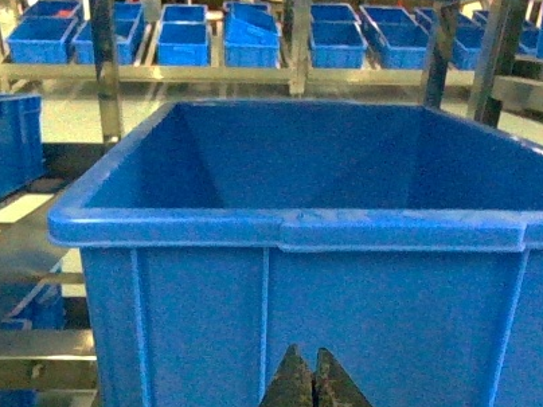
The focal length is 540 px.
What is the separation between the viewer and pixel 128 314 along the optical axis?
0.913 ft

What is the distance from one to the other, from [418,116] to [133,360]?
56.0 centimetres

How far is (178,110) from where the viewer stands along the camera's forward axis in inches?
27.08

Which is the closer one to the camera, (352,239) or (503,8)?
(352,239)

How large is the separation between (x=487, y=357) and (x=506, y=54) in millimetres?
862

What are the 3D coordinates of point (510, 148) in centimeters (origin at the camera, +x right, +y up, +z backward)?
(21.3, 4.9, -48.7)

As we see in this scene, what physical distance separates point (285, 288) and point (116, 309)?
0.090 meters

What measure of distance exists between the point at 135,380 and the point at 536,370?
23.1cm

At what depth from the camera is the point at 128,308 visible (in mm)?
277

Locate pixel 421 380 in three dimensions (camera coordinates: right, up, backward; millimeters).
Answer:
(86, -102, -304)

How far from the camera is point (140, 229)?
0.845ft

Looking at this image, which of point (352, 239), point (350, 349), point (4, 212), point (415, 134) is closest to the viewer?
point (352, 239)

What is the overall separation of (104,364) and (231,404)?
0.252ft

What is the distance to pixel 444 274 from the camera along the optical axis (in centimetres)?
27.7

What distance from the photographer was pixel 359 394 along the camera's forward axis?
0.271ft

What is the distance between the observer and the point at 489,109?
3.466 ft

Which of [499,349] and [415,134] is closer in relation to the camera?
[499,349]

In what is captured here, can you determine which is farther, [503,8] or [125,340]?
[503,8]

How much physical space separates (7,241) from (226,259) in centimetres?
40.7

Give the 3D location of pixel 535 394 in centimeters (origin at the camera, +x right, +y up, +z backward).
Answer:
(15.7, -11.3, -31.3)

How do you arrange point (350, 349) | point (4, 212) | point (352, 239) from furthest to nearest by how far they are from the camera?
point (4, 212), point (350, 349), point (352, 239)

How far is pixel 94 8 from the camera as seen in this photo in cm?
99.9

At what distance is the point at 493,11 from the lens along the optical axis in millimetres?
983
